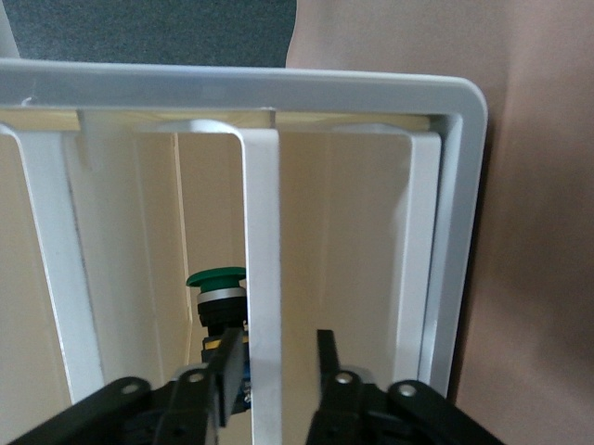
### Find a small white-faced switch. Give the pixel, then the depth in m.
I can't spot any small white-faced switch.

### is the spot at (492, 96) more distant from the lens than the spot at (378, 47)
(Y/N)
N

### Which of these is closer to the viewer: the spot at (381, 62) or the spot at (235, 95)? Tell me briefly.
The spot at (235, 95), it seems.

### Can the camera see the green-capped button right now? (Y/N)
Y

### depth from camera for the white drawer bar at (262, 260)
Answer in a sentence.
The white drawer bar at (262, 260) sits about 0.131 meters away.

